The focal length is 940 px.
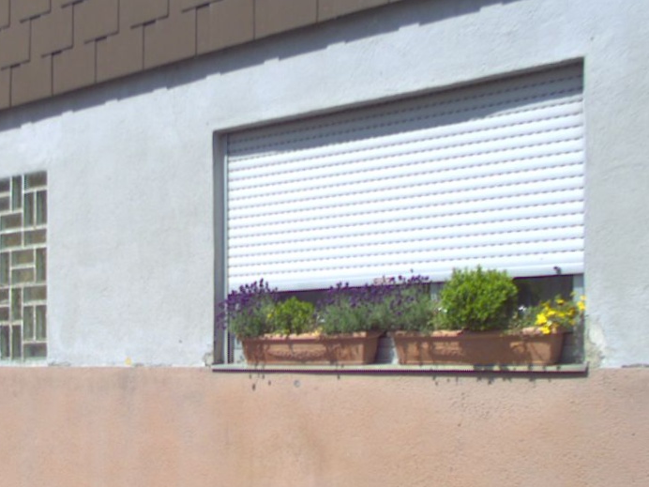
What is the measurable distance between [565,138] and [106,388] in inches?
115

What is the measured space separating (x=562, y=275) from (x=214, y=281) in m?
1.83

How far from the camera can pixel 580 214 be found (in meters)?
4.45

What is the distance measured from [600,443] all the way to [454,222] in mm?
1210

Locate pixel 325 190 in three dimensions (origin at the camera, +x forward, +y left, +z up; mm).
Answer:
(5104, 4, 269)

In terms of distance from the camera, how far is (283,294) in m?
5.25

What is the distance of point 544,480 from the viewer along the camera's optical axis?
4232mm

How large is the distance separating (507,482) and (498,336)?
2.09 feet

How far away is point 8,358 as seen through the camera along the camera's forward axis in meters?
6.22

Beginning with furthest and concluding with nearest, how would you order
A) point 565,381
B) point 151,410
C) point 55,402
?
point 55,402 > point 151,410 > point 565,381

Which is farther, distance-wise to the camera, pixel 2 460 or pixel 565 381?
pixel 2 460

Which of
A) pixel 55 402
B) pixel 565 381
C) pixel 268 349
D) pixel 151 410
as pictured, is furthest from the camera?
pixel 55 402

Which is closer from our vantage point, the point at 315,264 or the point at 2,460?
the point at 315,264

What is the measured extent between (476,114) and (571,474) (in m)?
1.68

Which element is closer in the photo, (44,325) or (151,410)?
(151,410)

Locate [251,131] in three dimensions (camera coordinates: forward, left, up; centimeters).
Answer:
(541, 42, 61)

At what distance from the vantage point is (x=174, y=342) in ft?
17.6

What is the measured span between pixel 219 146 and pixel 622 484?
271 centimetres

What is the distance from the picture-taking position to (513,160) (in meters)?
4.60

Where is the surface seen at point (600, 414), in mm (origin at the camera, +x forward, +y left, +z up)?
(4169, -1138, -707)

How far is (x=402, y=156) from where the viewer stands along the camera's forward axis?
16.1 ft

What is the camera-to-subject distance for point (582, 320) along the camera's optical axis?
4.31 m

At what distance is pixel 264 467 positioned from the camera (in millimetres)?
4956
